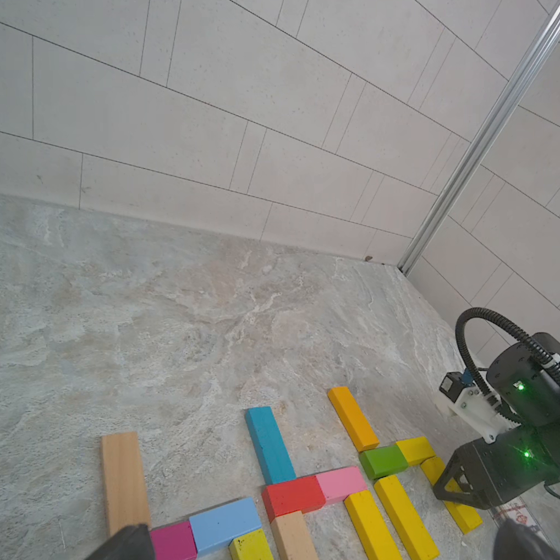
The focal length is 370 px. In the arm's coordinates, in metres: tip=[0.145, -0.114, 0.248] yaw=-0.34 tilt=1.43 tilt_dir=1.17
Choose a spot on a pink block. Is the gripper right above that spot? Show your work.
Pink block: pixel (173, 537)
Going straight down, the gripper lands: below the picture
Offset right in the picture ≈ -0.024 m
Offset up in the picture ≈ 0.102 m
Picture right, in the arm's axes = (cos(yaw), sin(yaw)) = (cos(-0.34), sin(-0.34)) = (0.943, -0.333)
Picture up, in the arm's axes = (-sin(yaw), cos(yaw)) = (0.333, 0.943)
Move = offset right * picture right + offset up * picture up = -0.024 * (0.943, -0.333) + 0.102 * (0.333, 0.943) = (0.011, 0.104) m
New position = tip + move = (0.145, -0.114) + (0.011, 0.104) = (0.156, -0.010) m
Length of the move = sqrt(0.011^2 + 0.104^2) = 0.105 m
Lined up (within 0.02 m)? 0.105 >= 0.02, so no
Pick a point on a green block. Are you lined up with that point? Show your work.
Green block: pixel (382, 461)
Going straight down, the gripper lands: below the picture
Offset right in the picture ≈ 0.189 m
Offset up in the picture ≈ 0.233 m
Picture right, in the arm's axes = (cos(yaw), sin(yaw)) = (cos(-0.34), sin(-0.34)) = (0.943, -0.333)
Picture up, in the arm's axes = (-sin(yaw), cos(yaw)) = (0.333, 0.943)
Move = offset right * picture right + offset up * picture up = 0.189 * (0.943, -0.333) + 0.233 * (0.333, 0.943) = (0.256, 0.157) m
New position = tip + move = (0.145, -0.114) + (0.256, 0.157) = (0.401, 0.043) m
Length of the move = sqrt(0.256^2 + 0.157^2) = 0.300 m
Lined up (within 0.02 m)? 0.300 >= 0.02, so no
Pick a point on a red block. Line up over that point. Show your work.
Red block: pixel (291, 496)
Going straight down, the gripper lands: below the picture
Offset right in the picture ≈ 0.073 m
Offset up in the picture ≈ 0.160 m
Picture right, in the arm's axes = (cos(yaw), sin(yaw)) = (cos(-0.34), sin(-0.34)) = (0.943, -0.333)
Picture up, in the arm's axes = (-sin(yaw), cos(yaw)) = (0.333, 0.943)
Move = offset right * picture right + offset up * picture up = 0.073 * (0.943, -0.333) + 0.160 * (0.333, 0.943) = (0.122, 0.127) m
New position = tip + move = (0.145, -0.114) + (0.122, 0.127) = (0.267, 0.013) m
Length of the move = sqrt(0.122^2 + 0.127^2) = 0.176 m
Lined up already (within 0.02 m)? 0.176 >= 0.02, so no
